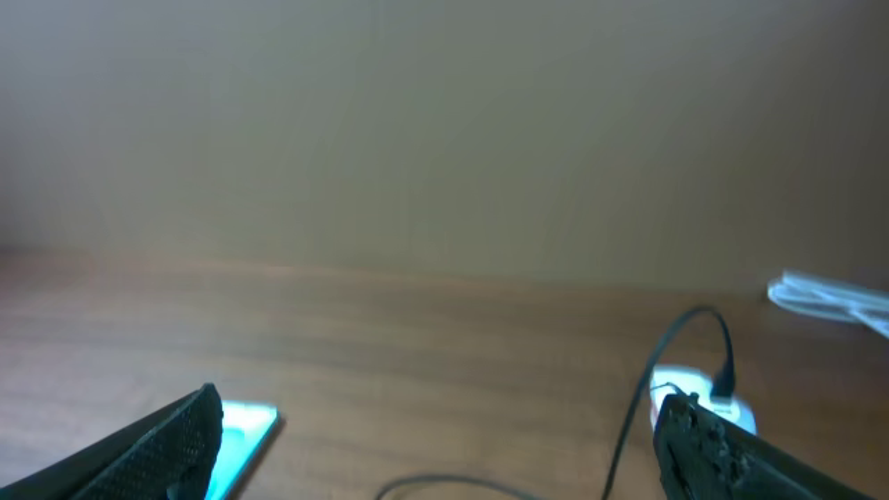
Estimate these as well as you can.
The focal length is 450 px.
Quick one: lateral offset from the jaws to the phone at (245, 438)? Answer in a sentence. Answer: The arm's lateral step to align the jaws with the phone at (245, 438) is 174 millimetres to the left.
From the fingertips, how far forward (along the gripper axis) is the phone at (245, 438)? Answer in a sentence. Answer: Looking down the gripper's axis, the fingertips are behind the phone at (245, 438) by 218 millimetres.
